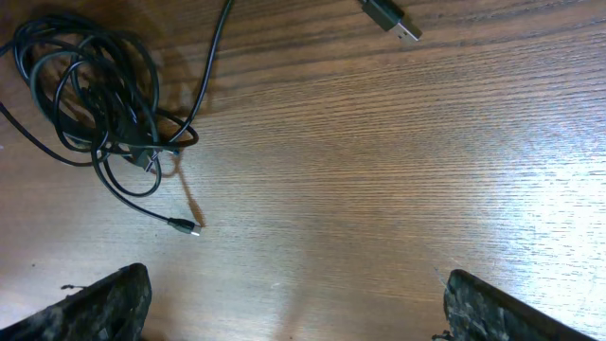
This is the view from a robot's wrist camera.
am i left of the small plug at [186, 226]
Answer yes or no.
No.
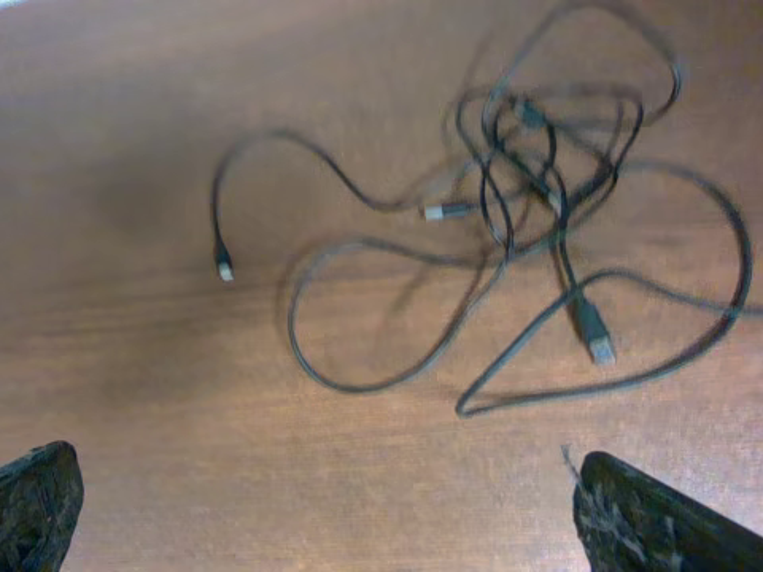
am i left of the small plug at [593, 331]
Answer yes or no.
Yes.
